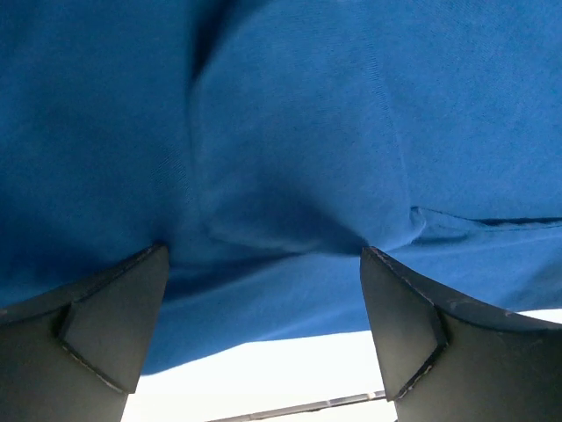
Any idea how far the point at [132, 124] is from the point at [151, 286], in centimetres? Tell me briefly.
Answer:
My estimate is 6.0 centimeters.
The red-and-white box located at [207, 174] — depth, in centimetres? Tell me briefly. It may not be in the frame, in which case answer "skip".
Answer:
skip
Range to the royal blue t-shirt located at [291, 132], in centimetres? Tell me briefly. It may not be in the frame, in which case answer "skip".
Answer:
Roughly 12.8 centimeters.
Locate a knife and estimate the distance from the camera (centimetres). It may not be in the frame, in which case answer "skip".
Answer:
skip
Does the point at [465, 134] sit beyond the 40 centimeters mark from the camera? (Y/N)
Answer:
N
